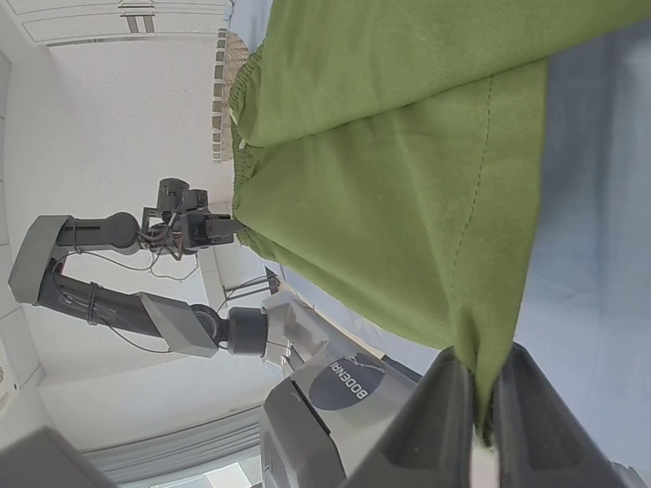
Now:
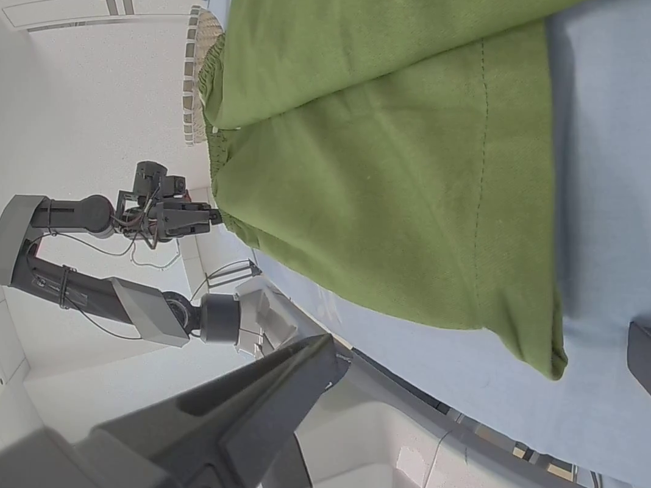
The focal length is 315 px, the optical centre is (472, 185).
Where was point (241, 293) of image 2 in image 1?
[268, 307]
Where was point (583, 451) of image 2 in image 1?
[611, 447]
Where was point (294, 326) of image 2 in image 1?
[325, 339]
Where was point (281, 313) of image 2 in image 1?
[309, 327]
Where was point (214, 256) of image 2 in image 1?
[233, 269]
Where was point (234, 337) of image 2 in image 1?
[261, 349]
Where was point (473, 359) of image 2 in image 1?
hidden
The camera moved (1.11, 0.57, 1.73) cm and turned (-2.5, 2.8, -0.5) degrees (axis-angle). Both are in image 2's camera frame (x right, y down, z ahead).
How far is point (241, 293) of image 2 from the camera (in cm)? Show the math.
Match in image 1: (268, 307)
Lens distortion: too large to triangulate
Estimated depth ~ 43.8 cm
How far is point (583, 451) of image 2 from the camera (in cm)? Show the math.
Match in image 1: (611, 447)
Lens distortion: too large to triangulate
Estimated depth ~ 10.2 cm
